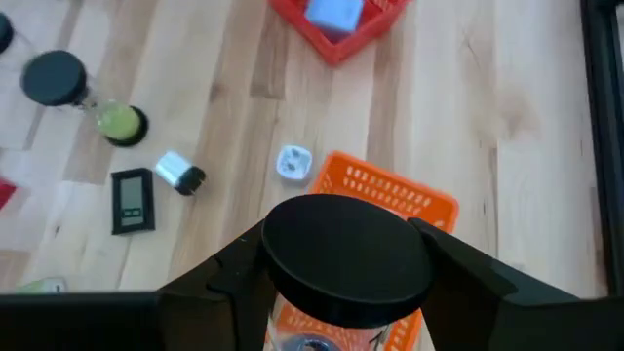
The black-capped hourglass near (346, 255) has a depth from the camera of 8 cm.
The z-distance from the camera to pixel (133, 233) is 31 cm.
Seen from the camera, pixel (473, 173) lies at a depth of 31 cm.
From the viewpoint of this photo, pixel (360, 66) is 35 cm away.
In this photo, of pixel (607, 253) and pixel (267, 267), the more distant one is pixel (607, 253).
The distance from the camera to pixel (523, 144) is 32 cm.
Pixel (416, 153) and the black-capped hourglass near (346, 255) are 26 cm apart.
In camera coordinates, pixel (416, 153) has a depth of 32 cm.
